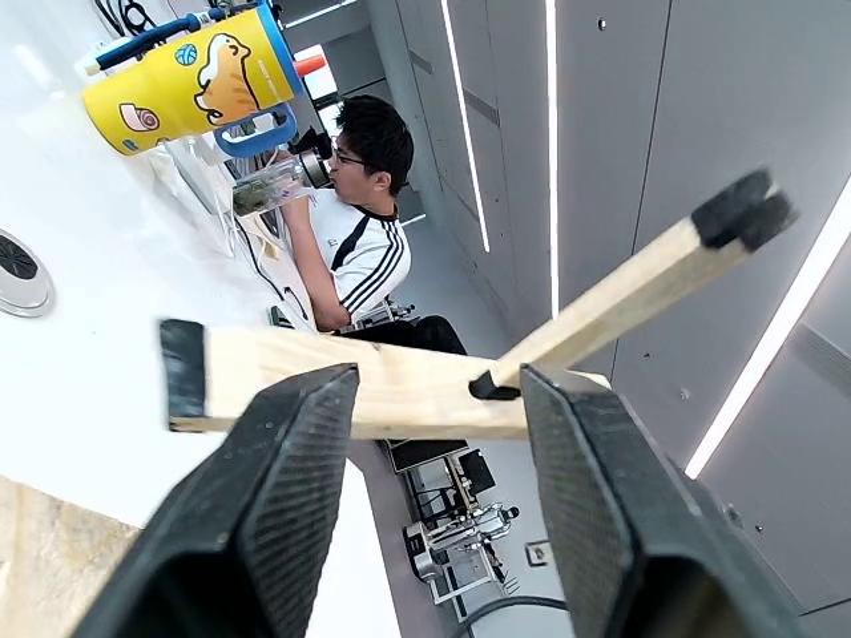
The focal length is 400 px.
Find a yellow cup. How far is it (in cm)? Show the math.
Pixel: (229, 72)
Opposite edges: (109, 142), (293, 64)
Size in pixels = sqrt((293 - 109)**2 + (142 - 64)**2) = 200 px
True size ~ 20.9 cm
Distance = focal length * true size / size in pixels = 400 * 20.9 / 200 = 41.8 cm
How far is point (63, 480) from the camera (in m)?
0.22
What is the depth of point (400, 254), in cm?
117.1
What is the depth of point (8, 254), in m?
0.24
